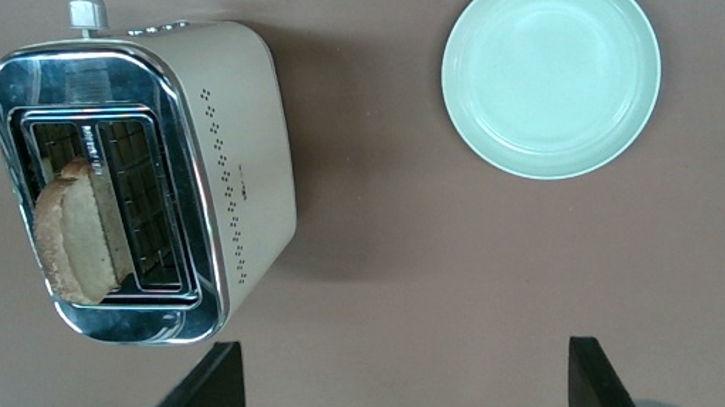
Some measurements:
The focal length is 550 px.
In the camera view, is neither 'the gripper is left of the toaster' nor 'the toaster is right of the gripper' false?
no

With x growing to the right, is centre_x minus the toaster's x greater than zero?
yes

